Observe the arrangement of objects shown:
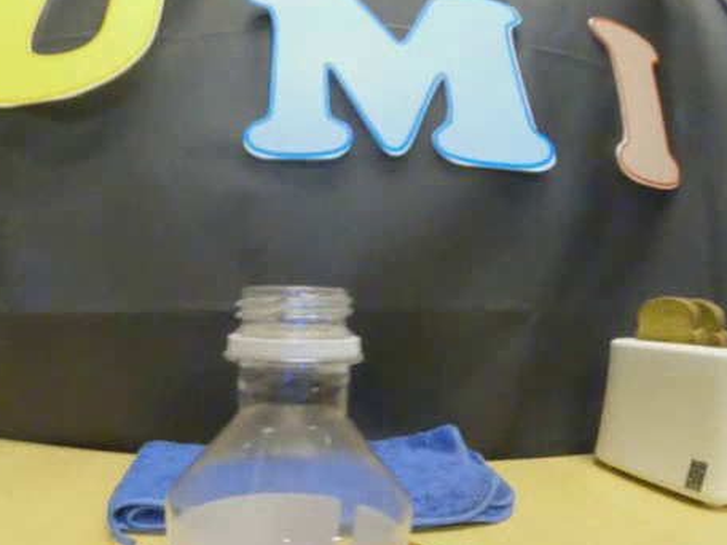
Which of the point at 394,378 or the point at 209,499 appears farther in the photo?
the point at 394,378

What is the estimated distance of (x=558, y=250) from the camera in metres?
0.606

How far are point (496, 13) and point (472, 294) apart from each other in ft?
1.527

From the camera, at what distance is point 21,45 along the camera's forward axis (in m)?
0.527

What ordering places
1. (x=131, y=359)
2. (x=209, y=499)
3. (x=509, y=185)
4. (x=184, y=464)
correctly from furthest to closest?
(x=509, y=185)
(x=131, y=359)
(x=184, y=464)
(x=209, y=499)

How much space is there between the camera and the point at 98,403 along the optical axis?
0.501m

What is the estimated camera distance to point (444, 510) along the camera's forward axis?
371mm

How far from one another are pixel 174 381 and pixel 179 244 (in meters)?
0.173

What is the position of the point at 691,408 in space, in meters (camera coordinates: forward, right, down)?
(0.418, 0.338, 0.135)

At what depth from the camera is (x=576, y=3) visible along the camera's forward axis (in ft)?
2.242

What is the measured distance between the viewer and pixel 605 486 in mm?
458

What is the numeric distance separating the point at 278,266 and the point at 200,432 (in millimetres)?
228

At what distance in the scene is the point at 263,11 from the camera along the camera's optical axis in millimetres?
582

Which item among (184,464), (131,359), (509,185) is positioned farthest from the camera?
(509,185)

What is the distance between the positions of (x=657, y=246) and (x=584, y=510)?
0.437m

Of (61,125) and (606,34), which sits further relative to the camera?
(606,34)

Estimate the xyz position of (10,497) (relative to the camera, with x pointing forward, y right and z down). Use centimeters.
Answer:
(33.3, -31.2, 22.7)

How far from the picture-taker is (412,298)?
562mm

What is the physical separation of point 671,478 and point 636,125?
54.7 centimetres

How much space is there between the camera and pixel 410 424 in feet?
1.804

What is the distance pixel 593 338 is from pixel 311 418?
58.5cm

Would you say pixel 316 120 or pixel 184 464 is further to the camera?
pixel 316 120

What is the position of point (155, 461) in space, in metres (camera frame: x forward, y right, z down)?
(0.431, -0.198, 0.207)
